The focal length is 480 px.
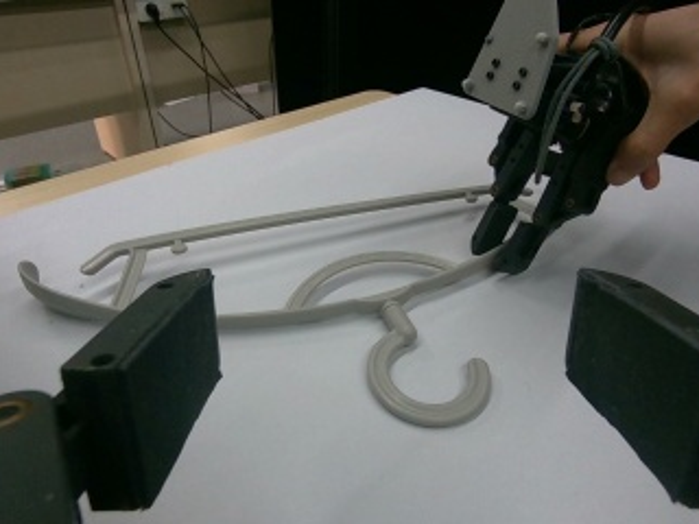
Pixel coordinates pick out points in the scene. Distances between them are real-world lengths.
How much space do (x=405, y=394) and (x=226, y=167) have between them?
315 mm

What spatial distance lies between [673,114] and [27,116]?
1704mm

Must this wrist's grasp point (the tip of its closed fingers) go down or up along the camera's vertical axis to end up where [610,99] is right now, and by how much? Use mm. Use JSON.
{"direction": "up", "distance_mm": 96}

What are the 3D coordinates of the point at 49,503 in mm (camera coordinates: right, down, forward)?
(-30, 24, 47)

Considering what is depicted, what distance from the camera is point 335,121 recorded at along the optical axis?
0.578 meters

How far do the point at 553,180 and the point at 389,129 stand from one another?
0.295m

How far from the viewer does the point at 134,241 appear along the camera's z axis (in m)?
0.315

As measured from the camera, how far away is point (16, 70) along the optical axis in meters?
1.377

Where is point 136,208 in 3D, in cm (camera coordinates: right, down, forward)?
(-18.0, -4.5, 40.1)

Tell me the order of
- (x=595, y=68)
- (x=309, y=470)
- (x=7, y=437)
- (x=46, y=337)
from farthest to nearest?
(x=46, y=337)
(x=595, y=68)
(x=309, y=470)
(x=7, y=437)

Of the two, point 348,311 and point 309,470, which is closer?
point 309,470

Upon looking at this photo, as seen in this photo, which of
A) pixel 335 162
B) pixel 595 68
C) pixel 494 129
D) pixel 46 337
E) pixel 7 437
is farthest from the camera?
pixel 494 129

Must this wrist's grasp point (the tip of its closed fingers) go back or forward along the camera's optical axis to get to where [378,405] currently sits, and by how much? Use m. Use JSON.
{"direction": "forward", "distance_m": 0.128}

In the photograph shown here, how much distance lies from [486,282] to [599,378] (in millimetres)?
236

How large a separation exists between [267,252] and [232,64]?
5.433 feet

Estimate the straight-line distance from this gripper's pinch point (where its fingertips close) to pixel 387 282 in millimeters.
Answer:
209

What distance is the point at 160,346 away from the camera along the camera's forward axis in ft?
0.247

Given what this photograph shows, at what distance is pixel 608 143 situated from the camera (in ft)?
0.860

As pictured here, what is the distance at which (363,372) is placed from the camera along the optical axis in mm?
258

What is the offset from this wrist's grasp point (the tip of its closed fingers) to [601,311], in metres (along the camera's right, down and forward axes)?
(0.037, 0.002, -0.023)

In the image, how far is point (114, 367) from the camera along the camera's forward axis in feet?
0.212

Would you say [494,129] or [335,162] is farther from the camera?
[494,129]

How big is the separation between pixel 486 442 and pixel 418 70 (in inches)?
48.25

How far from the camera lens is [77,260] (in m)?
0.339

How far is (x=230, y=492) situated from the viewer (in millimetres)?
203

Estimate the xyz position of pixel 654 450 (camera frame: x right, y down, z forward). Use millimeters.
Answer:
(50, 31, 77)

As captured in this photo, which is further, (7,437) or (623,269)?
(623,269)
